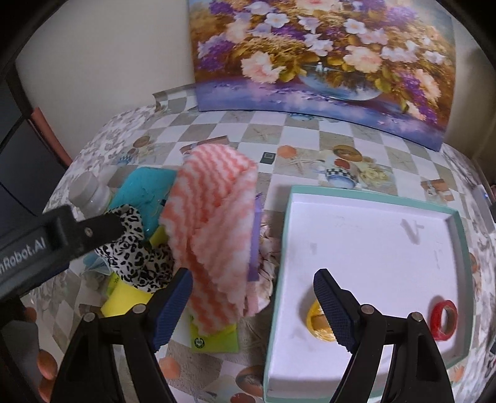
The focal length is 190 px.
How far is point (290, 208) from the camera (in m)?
0.206
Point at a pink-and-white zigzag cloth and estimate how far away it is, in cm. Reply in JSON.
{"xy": [207, 214], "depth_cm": 18.4}
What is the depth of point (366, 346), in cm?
4.8
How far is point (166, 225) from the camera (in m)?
0.124
